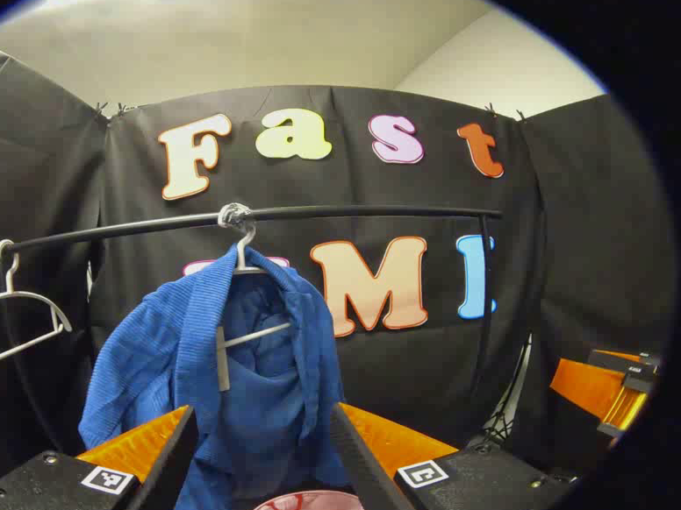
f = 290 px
distance camera point (122, 238) -> 68 cm
Not the pixel distance, the real one: how far is point (453, 316) from the black rail located at (261, 216)? -> 69 cm
Do you have the blue shirt in sight? -> yep
